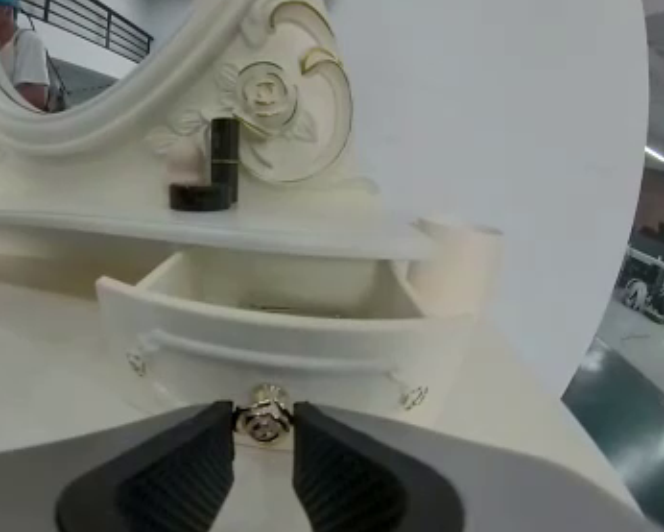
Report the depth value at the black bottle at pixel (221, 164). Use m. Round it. 0.22 metres
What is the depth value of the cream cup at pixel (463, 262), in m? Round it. 0.24 metres
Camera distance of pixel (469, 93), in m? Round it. 0.29 metres
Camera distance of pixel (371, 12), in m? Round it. 0.24 metres
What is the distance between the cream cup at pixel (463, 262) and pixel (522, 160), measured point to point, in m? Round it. 0.21 metres
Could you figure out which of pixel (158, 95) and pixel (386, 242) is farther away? Pixel (158, 95)
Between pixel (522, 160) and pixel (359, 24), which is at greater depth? Pixel (522, 160)
